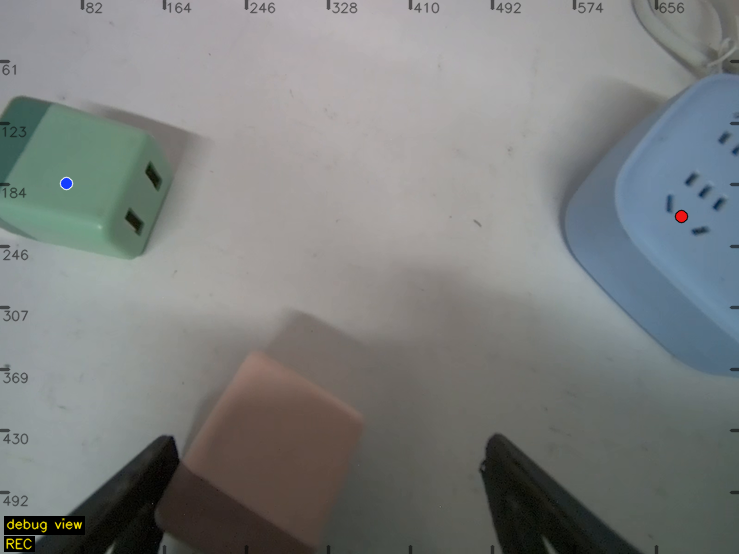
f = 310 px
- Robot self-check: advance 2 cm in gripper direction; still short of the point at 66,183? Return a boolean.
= True
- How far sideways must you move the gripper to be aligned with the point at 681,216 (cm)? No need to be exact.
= right by 13
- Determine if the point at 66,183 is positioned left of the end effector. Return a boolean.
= True
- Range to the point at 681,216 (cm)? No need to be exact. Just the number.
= 12
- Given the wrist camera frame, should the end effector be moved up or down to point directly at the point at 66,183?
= up
